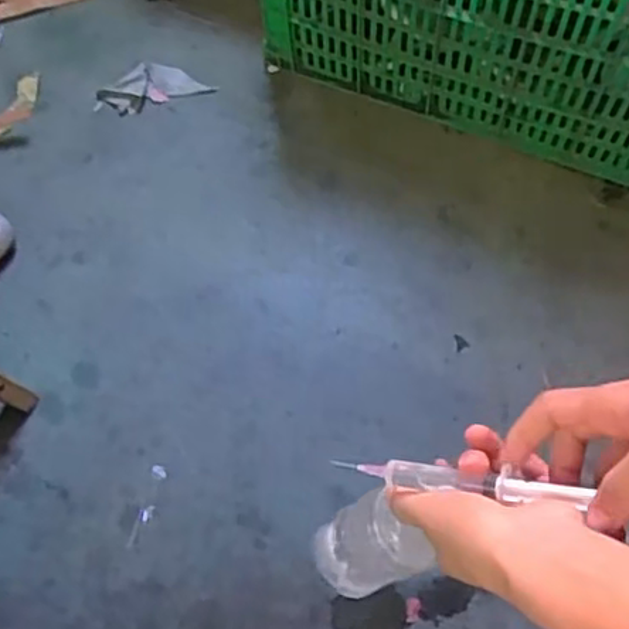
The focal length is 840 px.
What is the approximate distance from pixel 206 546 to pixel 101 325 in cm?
32.5

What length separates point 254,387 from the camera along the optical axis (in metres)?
1.104

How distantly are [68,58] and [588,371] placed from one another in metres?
0.922

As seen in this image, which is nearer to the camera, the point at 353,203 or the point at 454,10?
the point at 454,10

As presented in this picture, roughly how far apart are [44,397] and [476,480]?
744 mm

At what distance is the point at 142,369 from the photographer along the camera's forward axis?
110.9 centimetres

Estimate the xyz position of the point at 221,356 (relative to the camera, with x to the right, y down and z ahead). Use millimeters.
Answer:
(-124, 56, 1119)

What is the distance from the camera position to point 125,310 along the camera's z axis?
1.137m

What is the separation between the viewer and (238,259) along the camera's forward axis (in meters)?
1.204

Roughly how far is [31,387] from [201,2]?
0.680 meters

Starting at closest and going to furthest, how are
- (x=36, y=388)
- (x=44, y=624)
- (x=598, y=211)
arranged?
(x=44, y=624) → (x=36, y=388) → (x=598, y=211)

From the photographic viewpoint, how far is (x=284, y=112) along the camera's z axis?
4.246 ft

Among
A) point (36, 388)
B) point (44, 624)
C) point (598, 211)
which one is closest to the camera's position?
point (44, 624)

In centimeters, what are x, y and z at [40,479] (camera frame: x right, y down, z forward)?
(-34.1, 20.6, 105.2)

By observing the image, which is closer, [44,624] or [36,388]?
[44,624]

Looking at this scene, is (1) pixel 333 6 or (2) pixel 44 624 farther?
(1) pixel 333 6

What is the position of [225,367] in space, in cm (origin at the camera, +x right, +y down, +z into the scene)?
(-11.7, 7.1, 111.4)

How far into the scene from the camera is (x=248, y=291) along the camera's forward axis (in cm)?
116.7

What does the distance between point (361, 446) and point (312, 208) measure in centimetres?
36.3

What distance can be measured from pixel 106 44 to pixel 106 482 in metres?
0.705

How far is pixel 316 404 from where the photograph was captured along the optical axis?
1090 millimetres

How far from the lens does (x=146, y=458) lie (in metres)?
1.073

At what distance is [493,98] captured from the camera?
3.851 ft
